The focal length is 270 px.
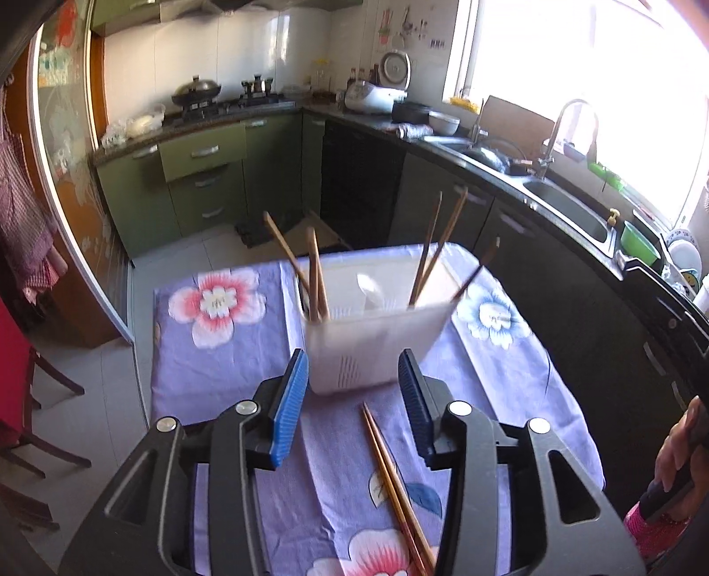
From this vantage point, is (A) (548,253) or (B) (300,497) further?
(A) (548,253)

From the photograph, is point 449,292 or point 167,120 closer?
point 449,292

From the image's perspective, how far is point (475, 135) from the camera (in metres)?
1.046

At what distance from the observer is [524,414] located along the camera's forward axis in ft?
0.979

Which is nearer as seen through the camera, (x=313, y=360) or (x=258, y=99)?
(x=313, y=360)

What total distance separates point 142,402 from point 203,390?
0.977m

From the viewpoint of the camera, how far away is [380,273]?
257 millimetres

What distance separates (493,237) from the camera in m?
0.765

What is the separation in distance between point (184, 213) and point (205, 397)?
149.9cm

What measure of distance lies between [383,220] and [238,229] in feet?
3.432

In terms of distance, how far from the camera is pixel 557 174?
881mm

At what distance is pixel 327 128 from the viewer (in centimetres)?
125.7

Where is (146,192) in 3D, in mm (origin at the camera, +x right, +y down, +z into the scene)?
(-1149, -542, 1127)

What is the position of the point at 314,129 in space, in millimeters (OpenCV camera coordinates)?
(-216, -921, 1357)

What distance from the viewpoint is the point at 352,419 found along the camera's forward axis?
0.955 feet

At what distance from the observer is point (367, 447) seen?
0.268 meters

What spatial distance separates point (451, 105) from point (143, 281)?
2.067 meters

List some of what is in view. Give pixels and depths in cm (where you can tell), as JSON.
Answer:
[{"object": "red chair", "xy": [17, 377]}, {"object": "purple floral cloth", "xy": [221, 354], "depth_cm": 33.1}, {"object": "white plastic utensil holder", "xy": [370, 341], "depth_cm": 23.1}]
